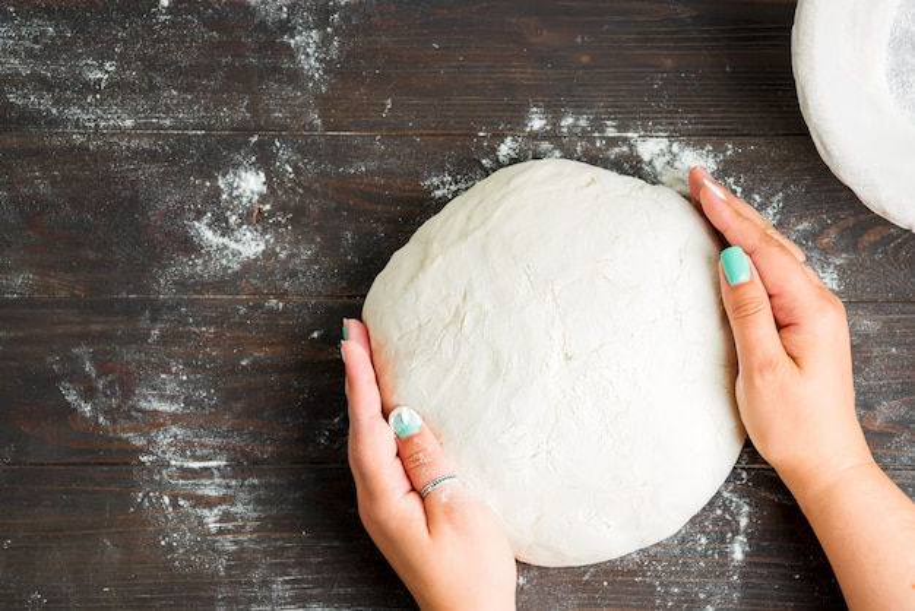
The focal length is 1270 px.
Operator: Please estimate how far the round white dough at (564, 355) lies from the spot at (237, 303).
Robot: Straight line: 207 mm.
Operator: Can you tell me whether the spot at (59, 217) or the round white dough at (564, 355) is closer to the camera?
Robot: That would be the round white dough at (564, 355).
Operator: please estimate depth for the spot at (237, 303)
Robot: It's roughly 737 mm from the lens.
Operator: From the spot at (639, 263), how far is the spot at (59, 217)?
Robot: ~341 mm
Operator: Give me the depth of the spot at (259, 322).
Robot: Looks like 736 mm.
